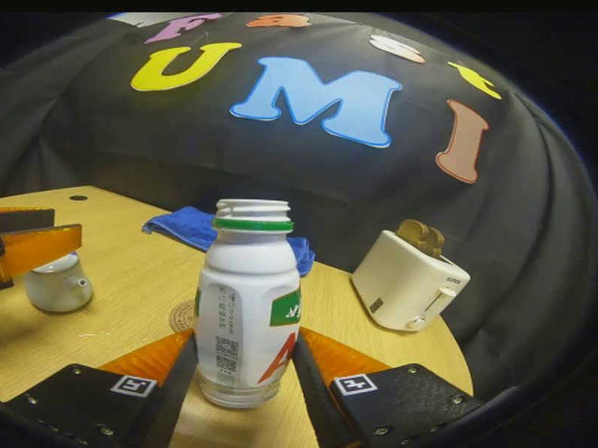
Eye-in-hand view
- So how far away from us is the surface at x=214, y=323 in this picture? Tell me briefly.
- Relative to the camera, the surface at x=214, y=323 sits at a depth of 4 inches.
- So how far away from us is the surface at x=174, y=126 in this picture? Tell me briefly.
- Relative to the camera, the surface at x=174, y=126 sits at a depth of 20 inches.
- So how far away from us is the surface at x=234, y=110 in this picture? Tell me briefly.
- Relative to the camera, the surface at x=234, y=110 sits at a depth of 19 inches.
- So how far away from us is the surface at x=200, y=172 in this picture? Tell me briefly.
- Relative to the camera, the surface at x=200, y=172 sits at a depth of 21 inches.
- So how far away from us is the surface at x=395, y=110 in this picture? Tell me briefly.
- Relative to the camera, the surface at x=395, y=110 sits at a depth of 18 inches.
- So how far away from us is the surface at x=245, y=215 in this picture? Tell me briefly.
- Relative to the camera, the surface at x=245, y=215 sits at a depth of 4 inches.
